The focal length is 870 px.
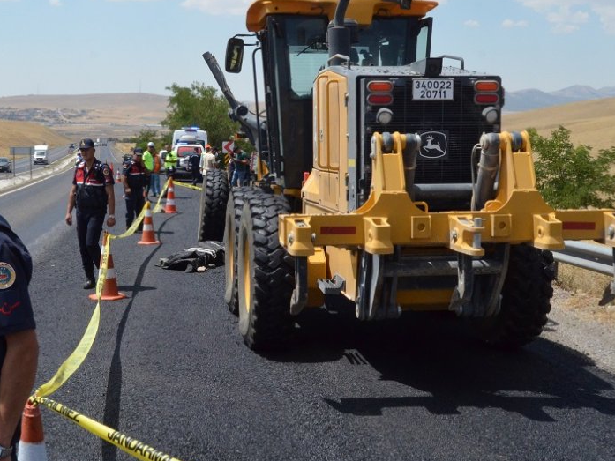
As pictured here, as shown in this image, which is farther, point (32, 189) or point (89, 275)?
point (32, 189)

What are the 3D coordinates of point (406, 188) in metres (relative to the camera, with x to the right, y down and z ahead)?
(0.74, -0.32, 6.72)

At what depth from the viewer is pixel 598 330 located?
8.79 m

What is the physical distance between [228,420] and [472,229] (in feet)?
6.82

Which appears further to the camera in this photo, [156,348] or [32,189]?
[32,189]

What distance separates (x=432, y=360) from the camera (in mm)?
7435

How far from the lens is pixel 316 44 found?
905 centimetres

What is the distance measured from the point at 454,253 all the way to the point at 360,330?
2000 mm

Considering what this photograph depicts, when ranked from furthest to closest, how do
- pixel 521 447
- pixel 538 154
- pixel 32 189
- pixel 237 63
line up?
pixel 32 189, pixel 538 154, pixel 237 63, pixel 521 447

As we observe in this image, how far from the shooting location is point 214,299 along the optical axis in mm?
10039

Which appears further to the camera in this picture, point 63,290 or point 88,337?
point 63,290

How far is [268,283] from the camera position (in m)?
7.25

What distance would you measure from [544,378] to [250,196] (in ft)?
10.2

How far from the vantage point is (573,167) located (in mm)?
20130

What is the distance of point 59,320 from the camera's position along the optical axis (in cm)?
877

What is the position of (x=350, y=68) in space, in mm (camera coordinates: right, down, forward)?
(364, -1383, 7483)

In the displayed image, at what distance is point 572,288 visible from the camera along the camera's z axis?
36.1 ft

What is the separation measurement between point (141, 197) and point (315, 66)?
38.6ft

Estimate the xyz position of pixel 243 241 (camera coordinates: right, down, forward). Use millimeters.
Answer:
(-595, 99, 8143)

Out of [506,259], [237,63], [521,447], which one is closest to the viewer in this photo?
[521,447]

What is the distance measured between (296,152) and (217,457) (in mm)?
4450

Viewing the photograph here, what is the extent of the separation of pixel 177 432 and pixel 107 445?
0.46 meters

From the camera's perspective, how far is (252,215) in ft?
25.4
